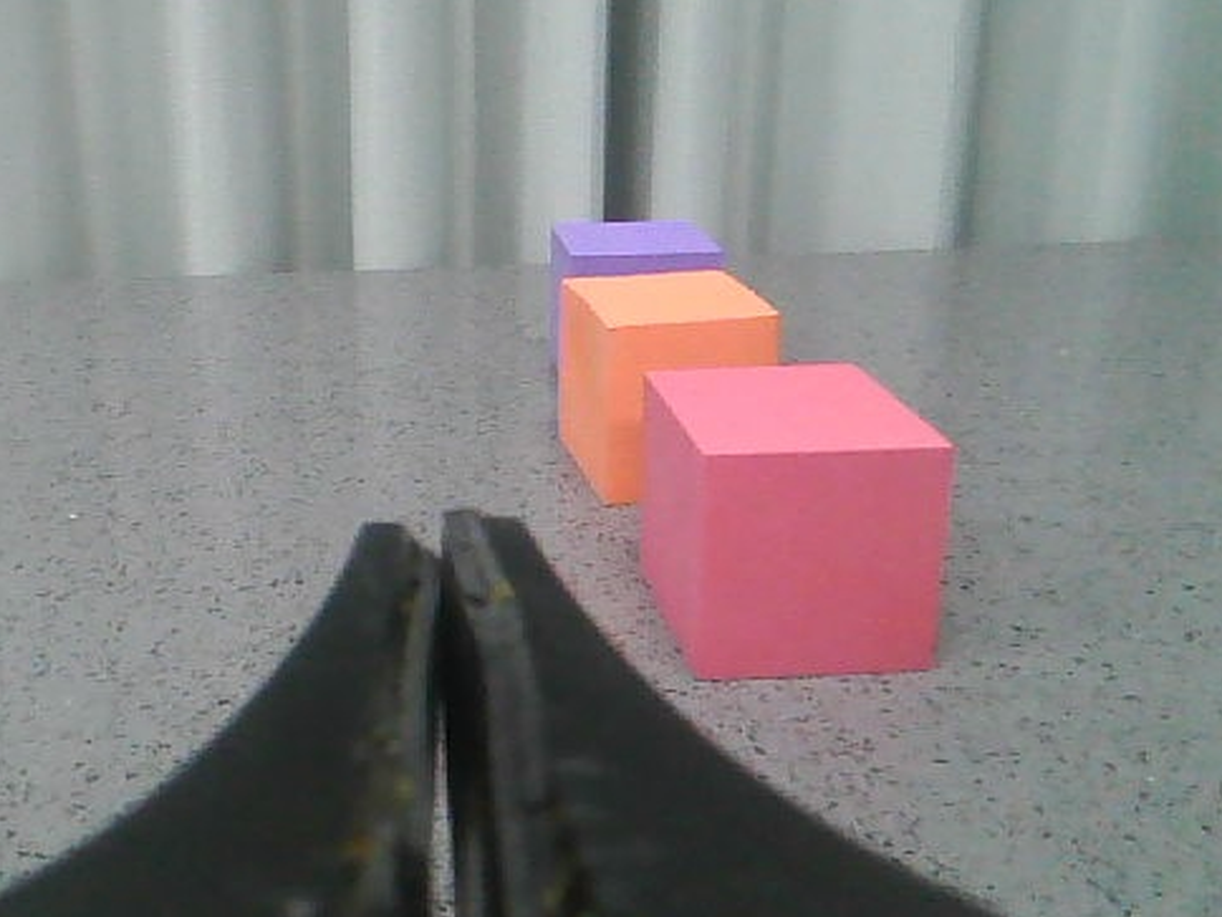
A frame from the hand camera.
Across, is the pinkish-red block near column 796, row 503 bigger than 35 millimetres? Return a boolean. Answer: true
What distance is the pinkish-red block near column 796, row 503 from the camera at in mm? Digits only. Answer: 294
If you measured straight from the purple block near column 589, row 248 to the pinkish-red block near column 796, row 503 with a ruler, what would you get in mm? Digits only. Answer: 215
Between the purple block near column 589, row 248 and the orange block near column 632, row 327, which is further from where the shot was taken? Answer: purple block
